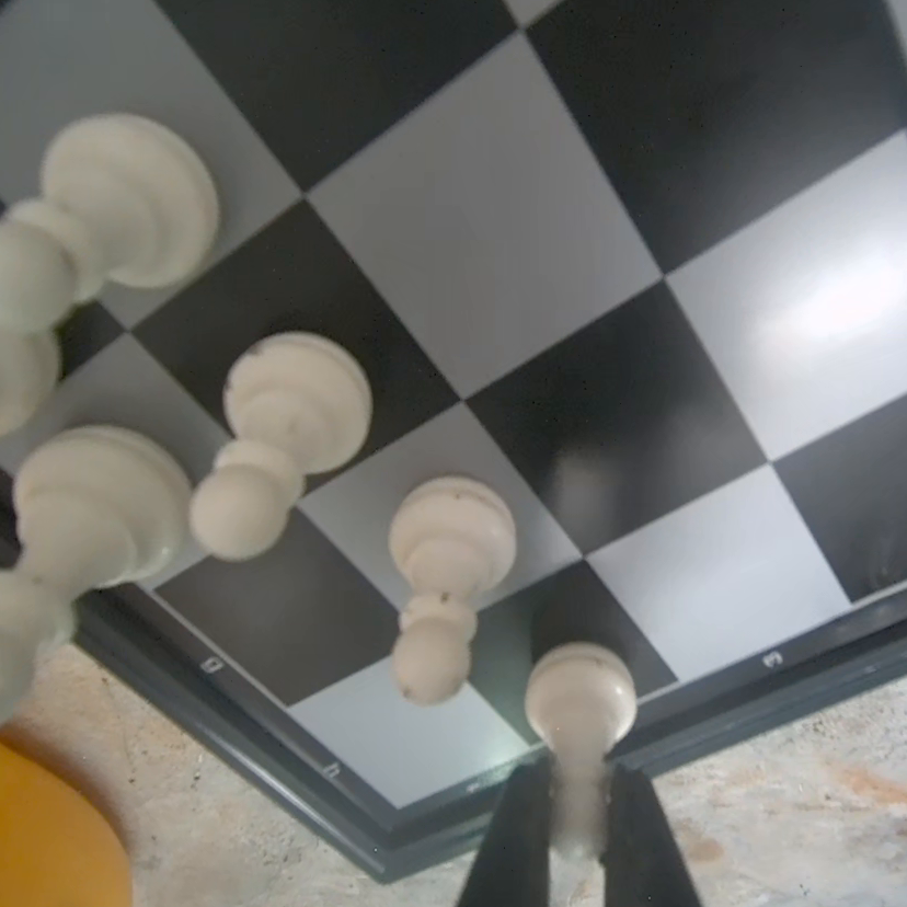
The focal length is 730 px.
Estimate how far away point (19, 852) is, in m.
0.135
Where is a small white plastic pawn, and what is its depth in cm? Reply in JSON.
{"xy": [450, 535], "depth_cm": 8.8}
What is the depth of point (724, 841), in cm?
16.6
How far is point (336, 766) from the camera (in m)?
0.121
